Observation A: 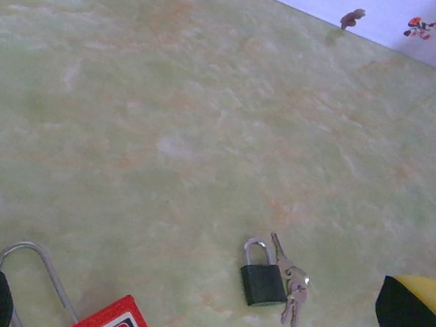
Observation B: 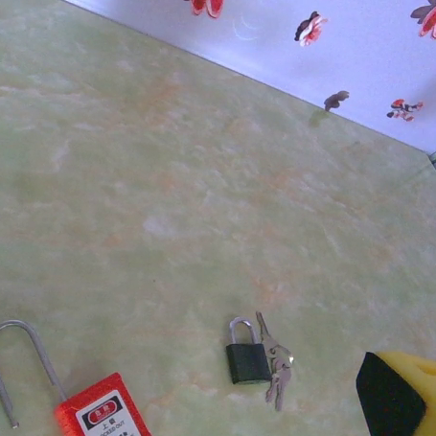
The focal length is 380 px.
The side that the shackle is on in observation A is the left.
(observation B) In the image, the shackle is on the left.
